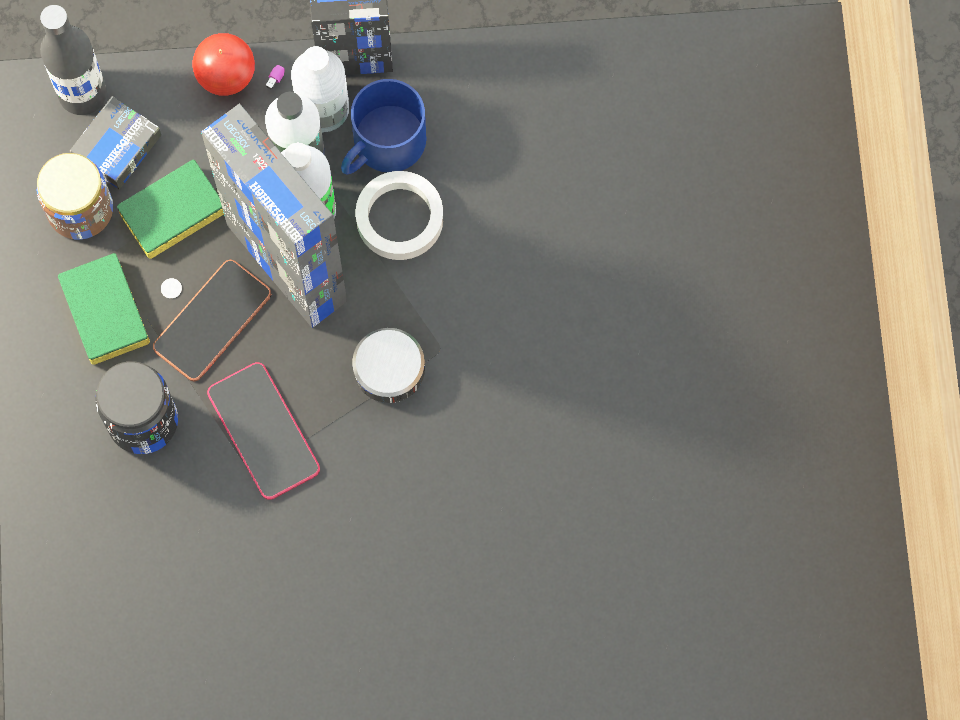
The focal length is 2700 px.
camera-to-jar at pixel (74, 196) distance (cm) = 318
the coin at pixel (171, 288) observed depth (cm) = 325
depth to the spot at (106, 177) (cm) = 327
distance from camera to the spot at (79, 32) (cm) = 317
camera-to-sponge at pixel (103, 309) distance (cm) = 321
